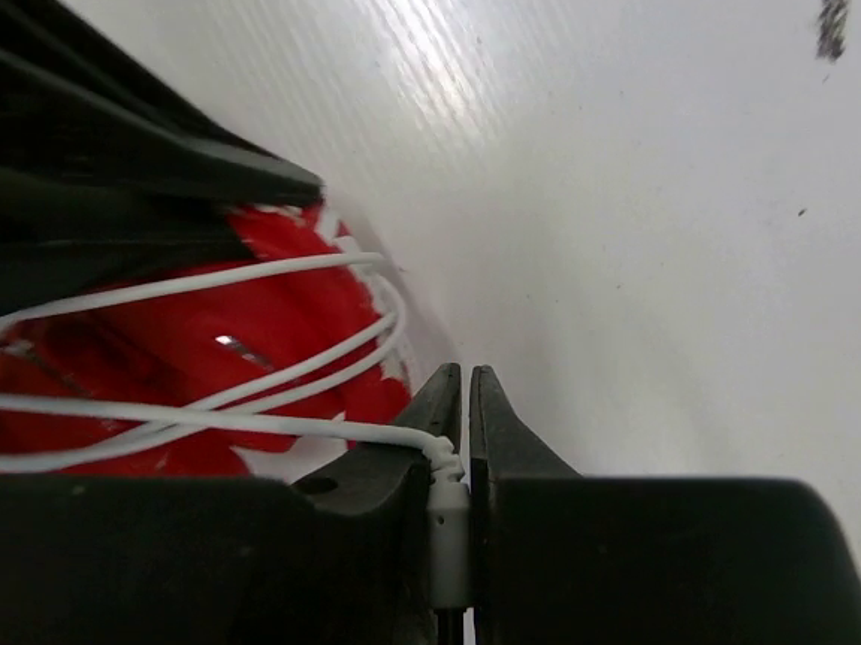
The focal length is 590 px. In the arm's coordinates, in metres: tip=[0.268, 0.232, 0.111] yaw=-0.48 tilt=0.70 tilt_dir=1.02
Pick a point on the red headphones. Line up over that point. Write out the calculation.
Red headphones: pixel (178, 336)
Going straight down, the gripper lands at: (462, 309)
Gap right in the image ≈ -0.069 m
Gap up in the image ≈ 0.013 m (measured parallel to the ground, though from here the point appears below the landing spot)
Image right, in the arm's axes = (cos(yaw), sin(yaw)) = (cos(-0.48), sin(-0.48)) = (0.887, -0.462)
Image up, in the arm's axes = (-sin(yaw), cos(yaw)) = (0.462, 0.887)
Move = gap right × image right + gap up × image up = -0.069 × (0.887, -0.462) + 0.013 × (0.462, 0.887) = (-0.055, 0.043) m
Target = tip + move = (0.268, 0.232) + (-0.055, 0.043) = (0.213, 0.275) m
Distance to move = √((-0.055)² + 0.043²) = 0.070 m
Lined up before moving (within 0.02 m)? 0.070 ≥ 0.02, so no
